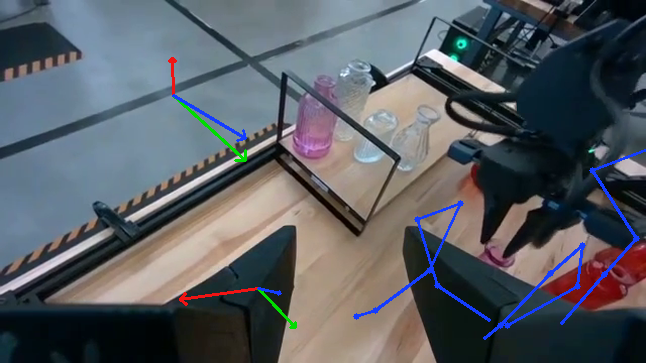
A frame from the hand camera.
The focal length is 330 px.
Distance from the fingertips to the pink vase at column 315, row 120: 0.390 m.
